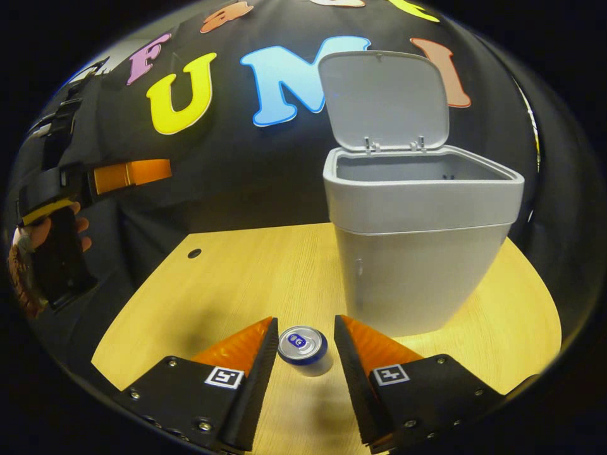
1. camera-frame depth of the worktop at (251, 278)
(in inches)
approx. 18.6 in
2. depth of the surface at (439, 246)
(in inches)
approx. 6.2 in
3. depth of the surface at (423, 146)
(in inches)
approx. 10.1 in
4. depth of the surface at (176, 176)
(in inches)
approx. 22.6 in
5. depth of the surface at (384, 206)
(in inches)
approx. 5.9 in
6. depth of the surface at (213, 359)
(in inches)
approx. 3.0 in
